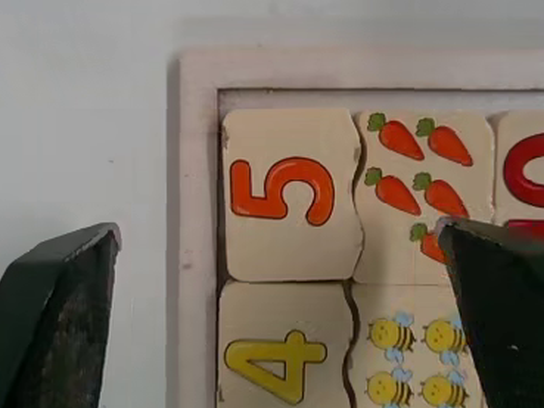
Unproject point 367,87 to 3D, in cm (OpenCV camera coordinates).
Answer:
(2.0, -2.4, 12.3)

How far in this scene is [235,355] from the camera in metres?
0.12

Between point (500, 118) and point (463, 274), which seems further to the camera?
point (500, 118)

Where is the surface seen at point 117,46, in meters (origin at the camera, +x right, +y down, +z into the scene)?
(-0.033, -0.034, 0.121)

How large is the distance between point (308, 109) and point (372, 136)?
0.047ft

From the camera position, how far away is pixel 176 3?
12.1 centimetres

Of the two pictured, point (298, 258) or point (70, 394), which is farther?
point (298, 258)

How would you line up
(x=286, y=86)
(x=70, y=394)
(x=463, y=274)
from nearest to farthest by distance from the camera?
(x=70, y=394)
(x=463, y=274)
(x=286, y=86)

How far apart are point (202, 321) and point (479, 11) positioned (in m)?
0.09

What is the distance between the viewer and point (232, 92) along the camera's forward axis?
0.406 feet

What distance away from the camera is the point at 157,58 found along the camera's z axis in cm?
12.2

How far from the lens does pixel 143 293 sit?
0.414ft

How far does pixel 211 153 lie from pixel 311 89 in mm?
25

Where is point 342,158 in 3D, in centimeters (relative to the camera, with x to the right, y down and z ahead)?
(1.4, -1.0, 12.3)

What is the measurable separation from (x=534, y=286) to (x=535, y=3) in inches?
2.87

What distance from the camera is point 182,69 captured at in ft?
0.40

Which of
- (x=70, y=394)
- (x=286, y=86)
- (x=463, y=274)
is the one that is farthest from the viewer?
(x=286, y=86)

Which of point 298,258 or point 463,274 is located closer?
point 463,274

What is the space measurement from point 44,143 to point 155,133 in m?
0.02

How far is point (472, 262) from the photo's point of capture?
0.321ft

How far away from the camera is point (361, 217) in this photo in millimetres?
124

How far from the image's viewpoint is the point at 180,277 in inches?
4.94
